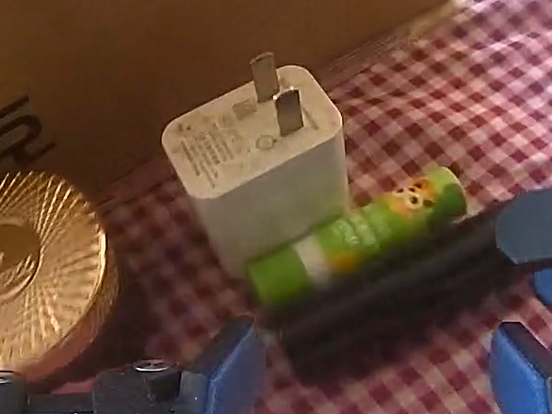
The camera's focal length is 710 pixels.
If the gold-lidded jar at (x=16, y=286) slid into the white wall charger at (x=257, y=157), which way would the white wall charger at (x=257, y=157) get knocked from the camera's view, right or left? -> Right.
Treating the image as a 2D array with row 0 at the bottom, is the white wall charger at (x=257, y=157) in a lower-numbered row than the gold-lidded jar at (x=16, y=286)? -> No.
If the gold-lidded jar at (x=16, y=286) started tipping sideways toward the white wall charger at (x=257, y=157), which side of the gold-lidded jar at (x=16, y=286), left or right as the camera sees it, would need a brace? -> Right.
